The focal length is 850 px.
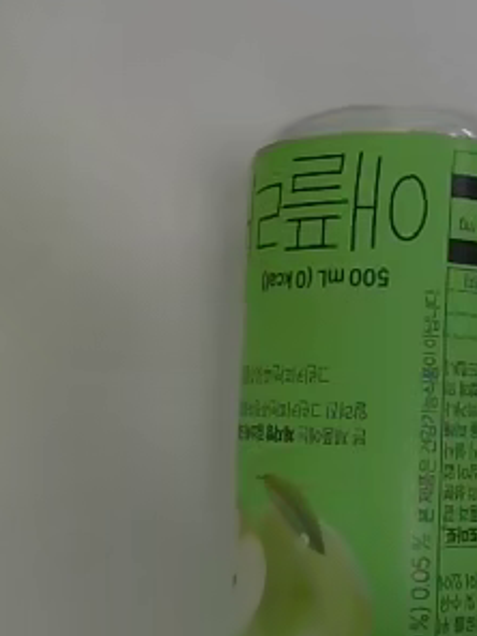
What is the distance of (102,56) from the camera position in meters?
0.24

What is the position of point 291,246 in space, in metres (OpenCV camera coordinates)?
(0.010, -0.014, 0.162)

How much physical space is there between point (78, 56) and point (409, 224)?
0.13 m

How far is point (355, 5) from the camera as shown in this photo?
0.23 metres

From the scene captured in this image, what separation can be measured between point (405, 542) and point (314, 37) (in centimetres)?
14.1

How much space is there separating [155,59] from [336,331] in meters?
0.12

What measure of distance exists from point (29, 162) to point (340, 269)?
4.68 inches

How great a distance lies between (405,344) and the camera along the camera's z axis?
0.15 meters

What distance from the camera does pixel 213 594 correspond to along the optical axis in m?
0.21

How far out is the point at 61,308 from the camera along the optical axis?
23.2cm

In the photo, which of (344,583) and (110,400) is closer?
(344,583)

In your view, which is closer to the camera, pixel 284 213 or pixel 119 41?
pixel 284 213

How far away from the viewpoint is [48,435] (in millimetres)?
228

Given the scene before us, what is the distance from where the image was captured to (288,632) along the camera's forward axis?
5.97 inches

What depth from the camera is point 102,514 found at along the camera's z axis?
0.22 meters

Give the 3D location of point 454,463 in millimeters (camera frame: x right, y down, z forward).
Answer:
(39, 26, 148)

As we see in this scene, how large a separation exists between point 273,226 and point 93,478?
0.09 metres

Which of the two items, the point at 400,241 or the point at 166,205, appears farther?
the point at 166,205

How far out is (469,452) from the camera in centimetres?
14.9

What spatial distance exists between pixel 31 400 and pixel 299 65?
11.4cm

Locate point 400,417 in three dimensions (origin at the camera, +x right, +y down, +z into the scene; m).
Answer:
(0.029, 0.018, 0.149)
